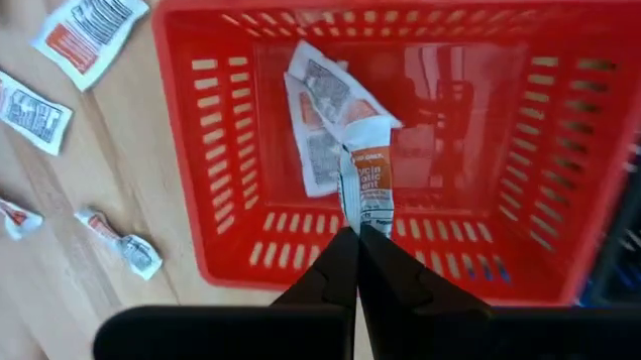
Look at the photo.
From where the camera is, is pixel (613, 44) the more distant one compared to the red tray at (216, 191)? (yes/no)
No.
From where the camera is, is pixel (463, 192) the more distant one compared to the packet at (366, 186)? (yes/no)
Yes.
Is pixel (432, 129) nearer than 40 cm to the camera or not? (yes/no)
Yes.
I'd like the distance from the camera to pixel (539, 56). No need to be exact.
5 in.
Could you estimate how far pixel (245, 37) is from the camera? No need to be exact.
About 6 in.
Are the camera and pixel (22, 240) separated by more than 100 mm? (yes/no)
Yes.
